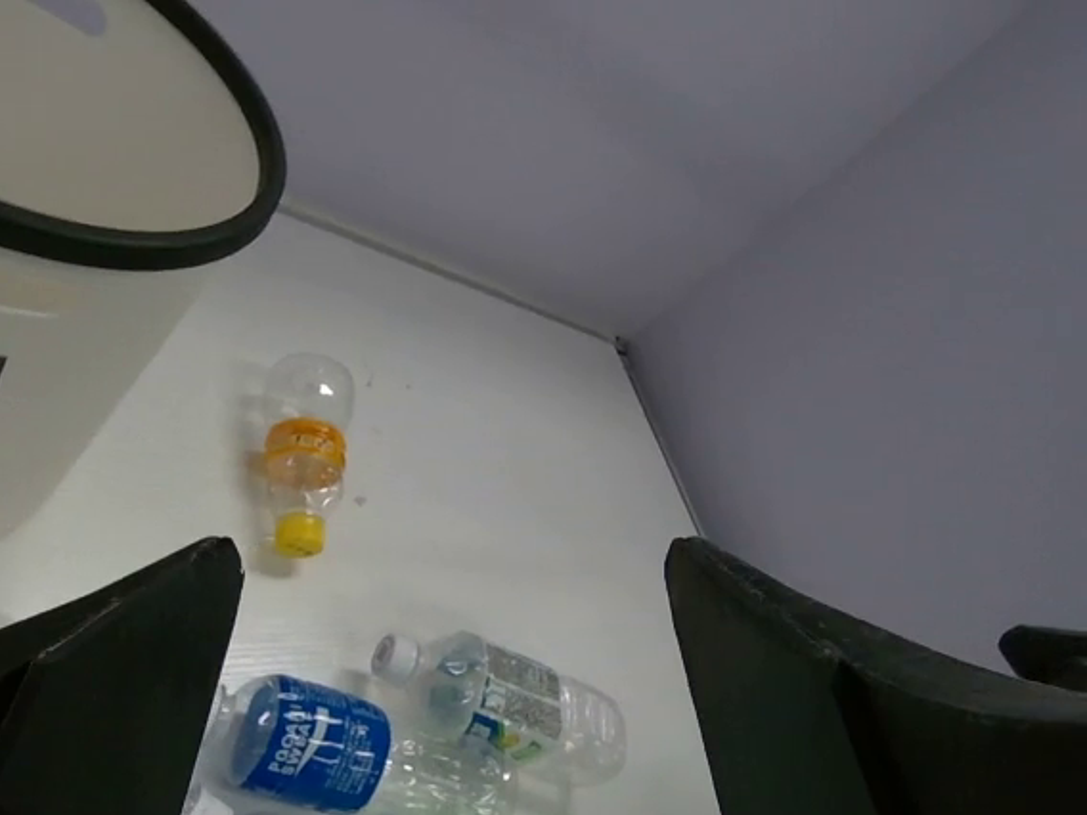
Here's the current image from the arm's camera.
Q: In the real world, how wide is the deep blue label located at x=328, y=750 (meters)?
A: Probably around 0.064 meters.
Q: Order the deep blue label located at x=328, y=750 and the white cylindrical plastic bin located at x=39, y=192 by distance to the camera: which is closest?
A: The white cylindrical plastic bin sits closer.
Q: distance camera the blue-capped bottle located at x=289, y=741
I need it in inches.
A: 14.9 inches or so.
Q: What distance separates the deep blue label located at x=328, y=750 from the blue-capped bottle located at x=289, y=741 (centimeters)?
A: Just about 2.1 centimeters.
